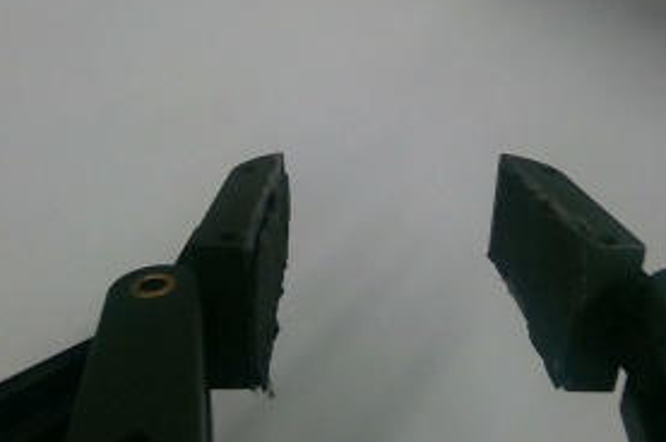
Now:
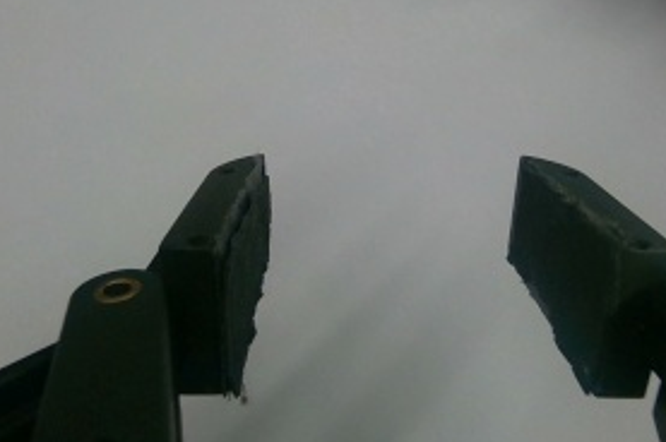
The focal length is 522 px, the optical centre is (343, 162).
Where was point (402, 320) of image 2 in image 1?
[390, 319]
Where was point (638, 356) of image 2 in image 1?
[606, 351]
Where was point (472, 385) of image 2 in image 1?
[458, 381]
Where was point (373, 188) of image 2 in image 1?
[361, 189]
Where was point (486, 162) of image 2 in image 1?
[472, 162]
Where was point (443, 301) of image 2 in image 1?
[430, 299]
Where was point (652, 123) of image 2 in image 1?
[634, 123]
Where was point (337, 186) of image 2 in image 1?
[326, 187]
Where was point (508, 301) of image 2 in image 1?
[493, 298]
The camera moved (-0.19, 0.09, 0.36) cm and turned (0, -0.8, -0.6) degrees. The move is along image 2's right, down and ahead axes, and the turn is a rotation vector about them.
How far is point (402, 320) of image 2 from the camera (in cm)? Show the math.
Same point in image 1: (390, 319)
Lens distortion: small
With the camera's turn undone = (390, 319) rotated by (0, 0.8, 0.6) degrees = (396, 320)
Shift in x = 396 - 402 = -6 px, too small to triangulate
Depth ≈ 17.9 cm
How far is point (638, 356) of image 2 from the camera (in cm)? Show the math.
Same point in image 1: (606, 351)
Lens distortion: small
With the camera's turn undone = (606, 351) rotated by (0, 0.8, 0.6) degrees = (613, 355)
Shift in x = 613 - 638 = -25 px
Pixels from centre = 613 - 343 = 270 px
Depth = (focal length × move right - pixels from centre × move ahead) / shift = (522 × (-0.19) - 270 × 0.36) / (-25) = (-99.18 - 97.2) / (-25) = -196.38 / (-25) = 7.9 cm
